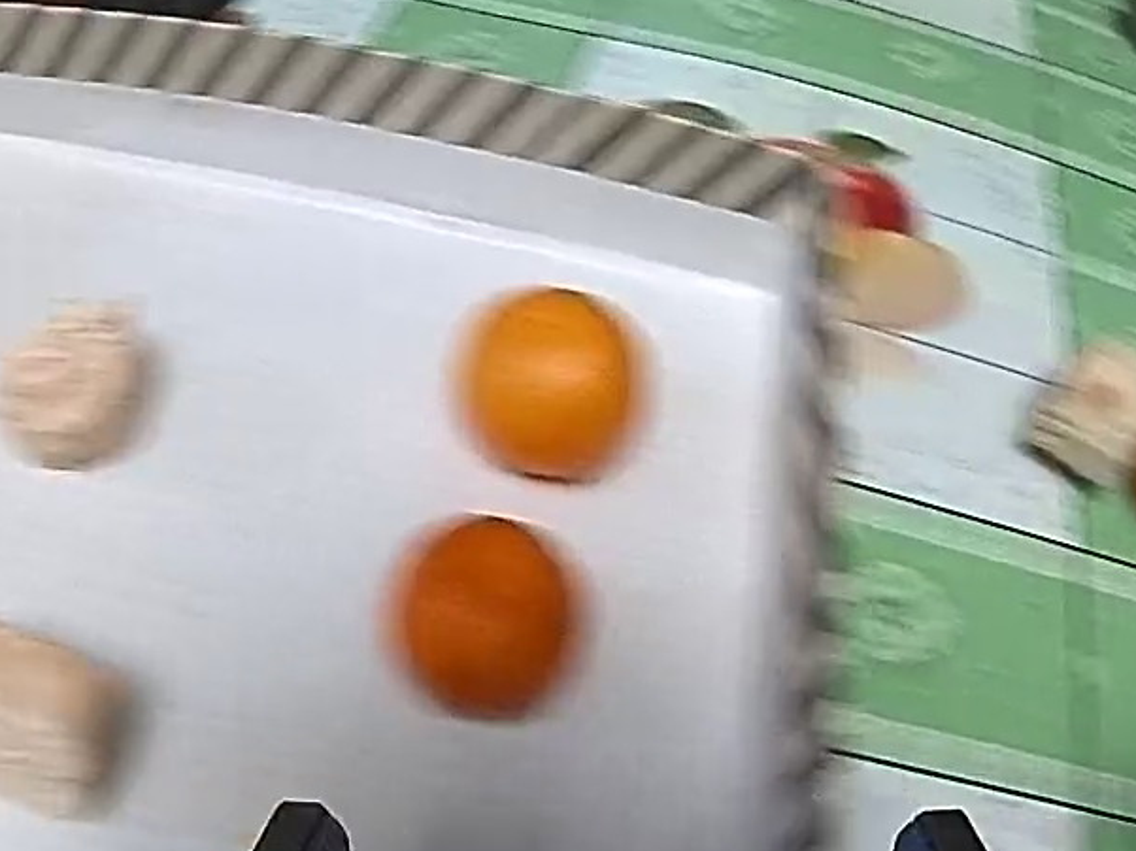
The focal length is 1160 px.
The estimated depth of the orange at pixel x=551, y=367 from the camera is 19.6 cm.
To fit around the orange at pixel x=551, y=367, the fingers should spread 3.2 cm.
